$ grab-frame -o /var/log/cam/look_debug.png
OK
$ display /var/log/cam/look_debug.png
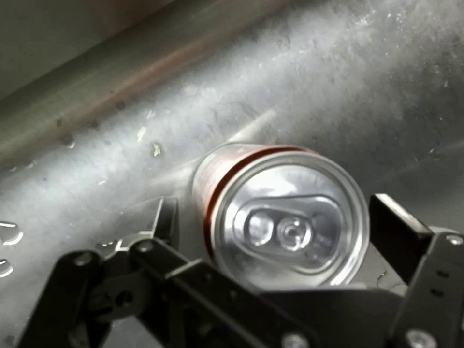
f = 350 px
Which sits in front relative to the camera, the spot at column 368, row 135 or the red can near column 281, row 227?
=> the red can near column 281, row 227
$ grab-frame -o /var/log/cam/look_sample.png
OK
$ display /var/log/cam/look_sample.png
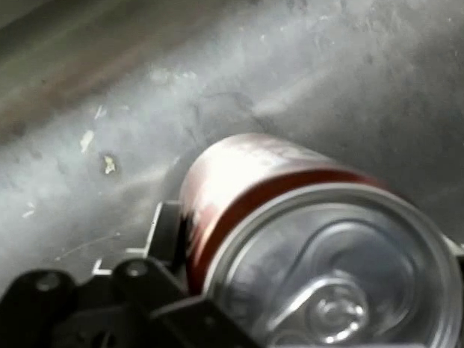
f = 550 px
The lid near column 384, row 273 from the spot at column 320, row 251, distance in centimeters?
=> around 1.6 cm
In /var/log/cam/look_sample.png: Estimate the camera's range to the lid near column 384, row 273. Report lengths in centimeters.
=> around 13.3 cm
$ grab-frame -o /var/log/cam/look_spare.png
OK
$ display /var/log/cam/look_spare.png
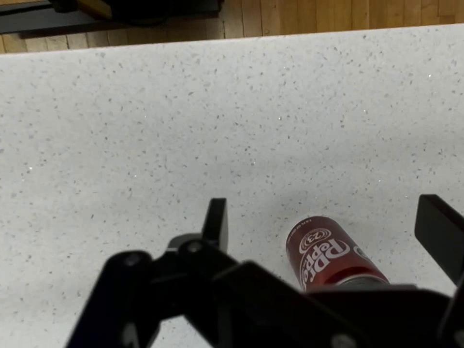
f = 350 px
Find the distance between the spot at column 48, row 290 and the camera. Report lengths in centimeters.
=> around 32.2 cm
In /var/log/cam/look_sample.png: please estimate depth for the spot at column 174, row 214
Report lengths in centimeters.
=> around 14.8 cm
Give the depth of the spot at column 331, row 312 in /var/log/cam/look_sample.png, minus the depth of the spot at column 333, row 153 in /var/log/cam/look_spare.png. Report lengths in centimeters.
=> -18.0 cm
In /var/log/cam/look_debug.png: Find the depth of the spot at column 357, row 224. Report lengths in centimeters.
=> around 13.4 cm
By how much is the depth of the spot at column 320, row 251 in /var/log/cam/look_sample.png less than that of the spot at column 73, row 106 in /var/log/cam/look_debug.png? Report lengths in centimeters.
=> 6.4 cm
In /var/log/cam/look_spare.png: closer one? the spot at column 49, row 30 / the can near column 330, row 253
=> the can near column 330, row 253
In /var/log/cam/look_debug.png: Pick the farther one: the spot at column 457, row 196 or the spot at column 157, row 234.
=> the spot at column 457, row 196
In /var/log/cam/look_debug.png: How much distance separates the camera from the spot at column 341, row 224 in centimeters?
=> around 13.4 cm
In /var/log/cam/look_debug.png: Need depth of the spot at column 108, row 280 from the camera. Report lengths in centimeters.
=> around 10.8 cm
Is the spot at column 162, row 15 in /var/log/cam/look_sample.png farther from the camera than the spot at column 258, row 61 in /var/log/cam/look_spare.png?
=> no
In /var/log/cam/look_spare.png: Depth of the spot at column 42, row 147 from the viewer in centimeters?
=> around 29.3 cm
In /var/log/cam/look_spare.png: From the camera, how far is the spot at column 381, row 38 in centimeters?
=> around 28.8 cm
